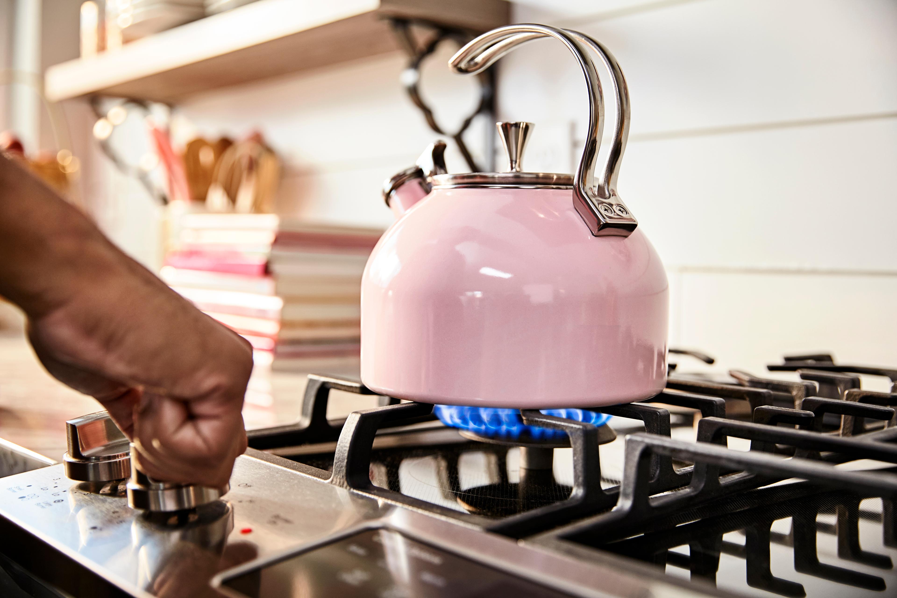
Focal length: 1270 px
### Distance between the pink tea kettle near 517,272 and the stack of books near 277,283 please
Give it in feet. No need to be exact. Leave out the unit.
3

### need width of the stack of books
Give it in feet. No need to be exact. Leave out the unit.
1

### Quick check: the pink tea kettle wider than 0.34 ft?
Yes

### how far between the kettle lid near 515,167 and the pink book near 219,262
Give it in feet. No need to be exact. Leave out the unit.
3

